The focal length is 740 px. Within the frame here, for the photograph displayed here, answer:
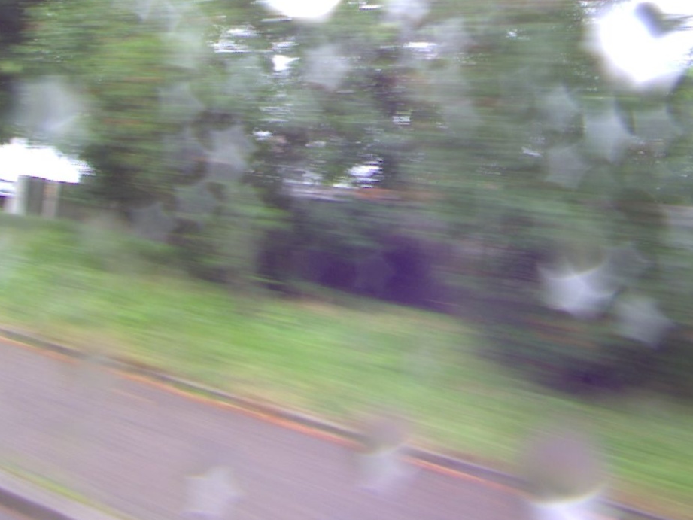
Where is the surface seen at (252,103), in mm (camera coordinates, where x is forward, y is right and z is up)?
(8134, -1016, 1657)

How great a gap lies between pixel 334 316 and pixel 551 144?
13.1ft

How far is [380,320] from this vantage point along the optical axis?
878 cm

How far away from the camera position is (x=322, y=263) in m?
12.9

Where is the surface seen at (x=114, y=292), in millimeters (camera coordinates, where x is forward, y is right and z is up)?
(8071, -2448, -326)

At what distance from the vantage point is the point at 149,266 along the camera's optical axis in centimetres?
1098

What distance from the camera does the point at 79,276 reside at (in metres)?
8.91

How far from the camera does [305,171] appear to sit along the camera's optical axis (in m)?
8.78

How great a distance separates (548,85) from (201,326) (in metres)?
3.87

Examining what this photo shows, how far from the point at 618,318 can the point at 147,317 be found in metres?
4.27

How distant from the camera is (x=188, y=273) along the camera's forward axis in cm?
1009

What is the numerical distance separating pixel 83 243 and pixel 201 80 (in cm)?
651

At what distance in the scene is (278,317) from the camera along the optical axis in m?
7.70

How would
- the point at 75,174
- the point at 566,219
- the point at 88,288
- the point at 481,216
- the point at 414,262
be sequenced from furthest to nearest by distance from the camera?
the point at 414,262
the point at 75,174
the point at 88,288
the point at 481,216
the point at 566,219

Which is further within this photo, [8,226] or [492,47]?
[8,226]

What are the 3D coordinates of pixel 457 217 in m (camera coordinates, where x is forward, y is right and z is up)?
(5.60, 0.85, 0.32)

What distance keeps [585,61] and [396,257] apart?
540cm

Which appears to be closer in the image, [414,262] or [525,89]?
[525,89]

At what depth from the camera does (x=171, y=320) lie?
7.23m

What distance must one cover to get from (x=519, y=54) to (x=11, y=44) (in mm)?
9168

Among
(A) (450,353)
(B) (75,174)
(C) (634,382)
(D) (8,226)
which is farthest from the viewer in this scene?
(D) (8,226)

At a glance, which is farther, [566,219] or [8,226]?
[8,226]

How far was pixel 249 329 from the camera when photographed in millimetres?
6799
